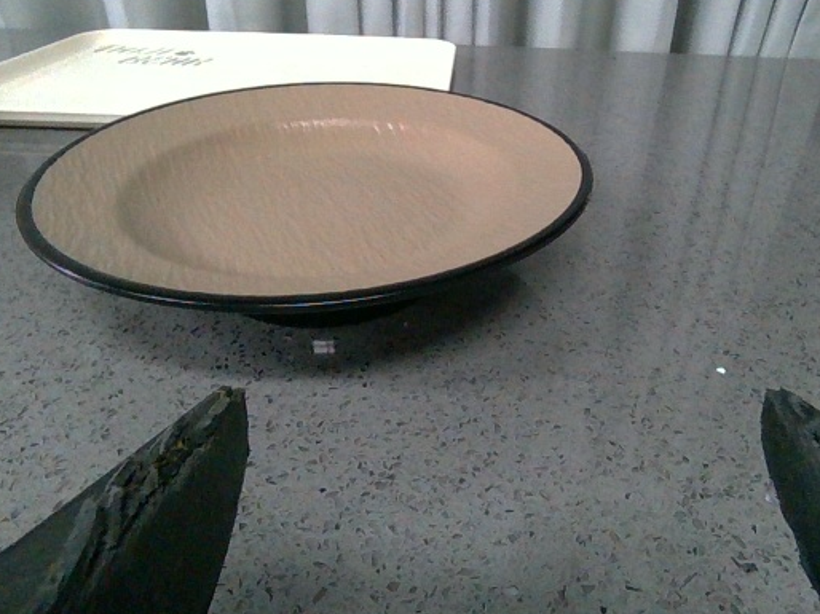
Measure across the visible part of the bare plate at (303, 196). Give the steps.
Real size: about 20.4 cm
Edge pixels: (18, 215), (591, 183)
Apparent size = sqrt((591 - 18)^2 + (215 - 183)^2) = 574 px
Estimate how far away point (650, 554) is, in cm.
16.3
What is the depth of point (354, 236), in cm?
27.0
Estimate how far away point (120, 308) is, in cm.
25.4
